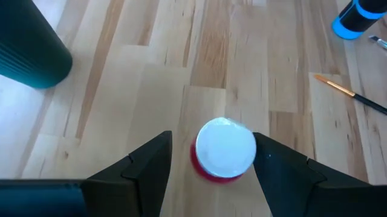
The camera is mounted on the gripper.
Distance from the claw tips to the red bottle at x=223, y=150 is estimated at 0.022 m.
